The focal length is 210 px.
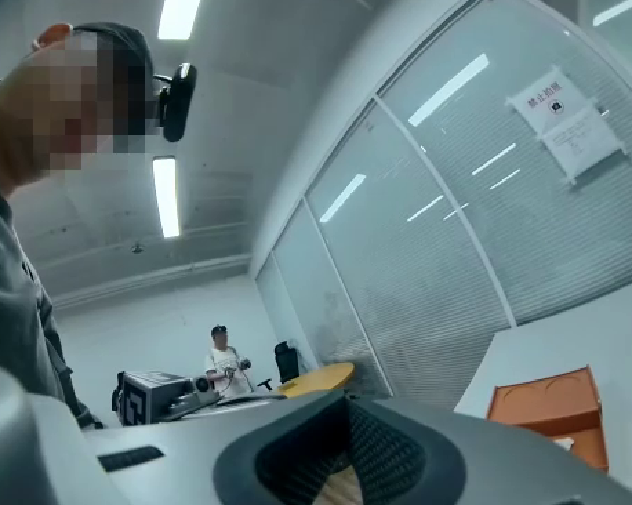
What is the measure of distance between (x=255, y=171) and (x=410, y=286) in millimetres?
2608

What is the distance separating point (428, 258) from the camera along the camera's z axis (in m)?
1.113

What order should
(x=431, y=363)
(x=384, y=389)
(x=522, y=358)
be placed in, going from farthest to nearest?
1. (x=384, y=389)
2. (x=431, y=363)
3. (x=522, y=358)

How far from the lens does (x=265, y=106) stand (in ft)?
7.104

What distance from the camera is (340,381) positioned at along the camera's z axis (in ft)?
4.313

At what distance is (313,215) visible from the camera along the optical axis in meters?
1.992

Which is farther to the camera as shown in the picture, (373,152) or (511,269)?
(373,152)

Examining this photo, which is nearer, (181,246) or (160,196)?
(160,196)

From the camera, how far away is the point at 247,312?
3.520 meters

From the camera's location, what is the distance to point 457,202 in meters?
0.941

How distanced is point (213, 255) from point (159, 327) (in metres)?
1.535

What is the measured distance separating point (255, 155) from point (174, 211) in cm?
128.1

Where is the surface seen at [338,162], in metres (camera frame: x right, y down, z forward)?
(0.168, -0.727, 1.635)

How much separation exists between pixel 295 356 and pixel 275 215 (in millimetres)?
1979

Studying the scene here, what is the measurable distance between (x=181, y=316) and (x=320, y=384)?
2860 millimetres

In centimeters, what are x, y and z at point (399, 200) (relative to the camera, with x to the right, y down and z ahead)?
(50.9, -33.4, 123.5)

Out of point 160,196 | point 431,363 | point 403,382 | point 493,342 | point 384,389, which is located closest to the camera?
point 493,342

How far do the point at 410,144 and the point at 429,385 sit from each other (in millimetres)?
1608

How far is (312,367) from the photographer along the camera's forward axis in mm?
2544

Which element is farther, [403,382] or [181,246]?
[181,246]

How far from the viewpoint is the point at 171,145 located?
7.256 feet

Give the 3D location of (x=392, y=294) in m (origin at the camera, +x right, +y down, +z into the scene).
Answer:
(0.529, 0.285, 1.358)

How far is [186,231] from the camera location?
2827 mm
